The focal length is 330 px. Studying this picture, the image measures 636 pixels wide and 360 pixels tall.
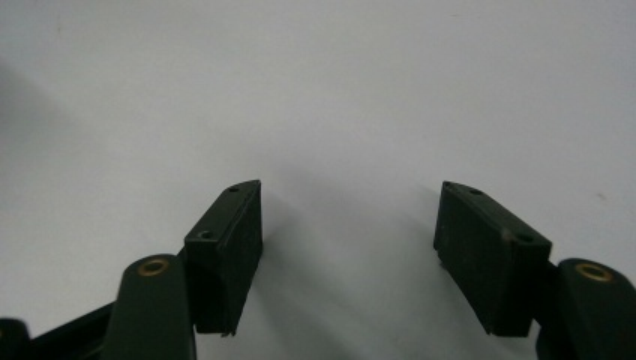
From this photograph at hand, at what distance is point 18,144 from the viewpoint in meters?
0.131

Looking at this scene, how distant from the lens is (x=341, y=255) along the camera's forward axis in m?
0.105

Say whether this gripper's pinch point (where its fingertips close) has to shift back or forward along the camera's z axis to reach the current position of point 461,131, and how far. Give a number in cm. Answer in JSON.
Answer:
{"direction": "forward", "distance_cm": 1.8}

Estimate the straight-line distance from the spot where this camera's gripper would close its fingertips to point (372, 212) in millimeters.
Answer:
11

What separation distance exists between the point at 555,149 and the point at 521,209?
0.034 metres

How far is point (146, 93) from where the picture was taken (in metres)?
0.144

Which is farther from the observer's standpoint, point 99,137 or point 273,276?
point 99,137

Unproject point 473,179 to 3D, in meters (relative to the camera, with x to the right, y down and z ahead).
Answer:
(0.057, 0.000, 0.119)

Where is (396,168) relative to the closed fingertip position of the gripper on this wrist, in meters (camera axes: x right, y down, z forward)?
(0.021, -0.011, 0.010)

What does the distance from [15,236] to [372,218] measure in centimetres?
12.2

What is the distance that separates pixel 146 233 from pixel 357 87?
4.01 inches

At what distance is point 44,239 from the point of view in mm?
110

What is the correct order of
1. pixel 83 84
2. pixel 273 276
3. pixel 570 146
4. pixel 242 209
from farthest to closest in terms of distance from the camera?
pixel 83 84 > pixel 570 146 > pixel 273 276 > pixel 242 209

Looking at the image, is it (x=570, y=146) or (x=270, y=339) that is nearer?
(x=270, y=339)

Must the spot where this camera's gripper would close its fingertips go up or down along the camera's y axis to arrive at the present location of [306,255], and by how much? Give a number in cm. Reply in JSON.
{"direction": "down", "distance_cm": 1.8}

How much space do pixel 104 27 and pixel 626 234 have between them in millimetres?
244

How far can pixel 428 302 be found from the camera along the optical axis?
9.7cm

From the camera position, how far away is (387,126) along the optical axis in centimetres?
13.2

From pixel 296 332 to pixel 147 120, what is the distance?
104 millimetres

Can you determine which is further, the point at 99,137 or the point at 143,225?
the point at 99,137

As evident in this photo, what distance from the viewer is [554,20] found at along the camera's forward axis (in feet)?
0.549

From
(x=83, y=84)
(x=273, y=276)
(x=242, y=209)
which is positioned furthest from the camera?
(x=83, y=84)

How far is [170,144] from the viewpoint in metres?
0.129

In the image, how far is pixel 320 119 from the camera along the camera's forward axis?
0.442 feet

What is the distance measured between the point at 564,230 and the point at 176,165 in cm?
14.0

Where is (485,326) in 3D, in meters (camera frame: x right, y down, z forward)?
(0.034, 0.030, 0.066)

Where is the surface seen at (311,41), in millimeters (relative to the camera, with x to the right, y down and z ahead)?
(-3, -69, 161)
